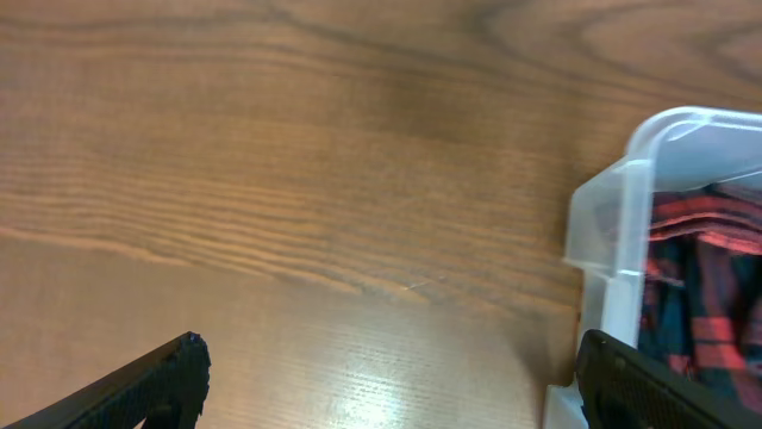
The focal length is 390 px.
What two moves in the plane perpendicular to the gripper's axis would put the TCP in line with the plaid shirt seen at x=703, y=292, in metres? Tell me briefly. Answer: Move 0.195 metres right and 0.072 metres down.
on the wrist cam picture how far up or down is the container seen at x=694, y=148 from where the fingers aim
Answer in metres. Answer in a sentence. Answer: Viewed through the wrist-mounted camera, the container is displaced vertically from the gripper's boresight by 0.010 metres up.
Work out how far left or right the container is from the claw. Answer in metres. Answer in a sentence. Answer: Compared with the fingertips, the container sits off to the side by 0.180 metres right.
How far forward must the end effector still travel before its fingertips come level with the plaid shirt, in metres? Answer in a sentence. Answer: The along-axis distance from the fingertips to the plaid shirt works out to 0.118 metres.
